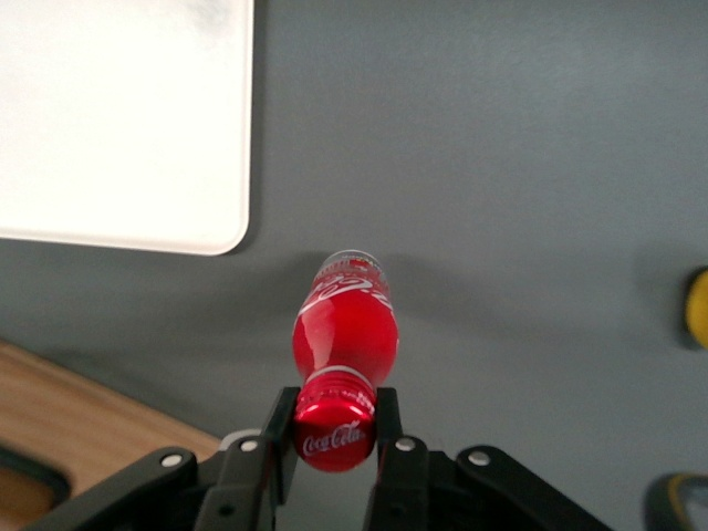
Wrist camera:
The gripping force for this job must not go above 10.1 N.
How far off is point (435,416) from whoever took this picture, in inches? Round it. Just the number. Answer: 17
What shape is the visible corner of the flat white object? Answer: Rounded
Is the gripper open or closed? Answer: The gripper is closed around a red Coca-Cola bottle.
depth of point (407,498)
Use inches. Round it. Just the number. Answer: 3
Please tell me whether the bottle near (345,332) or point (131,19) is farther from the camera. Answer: point (131,19)
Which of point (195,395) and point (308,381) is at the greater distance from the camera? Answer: point (195,395)
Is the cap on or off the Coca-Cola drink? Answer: The cap is on
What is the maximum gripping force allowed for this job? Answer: 10.1 N
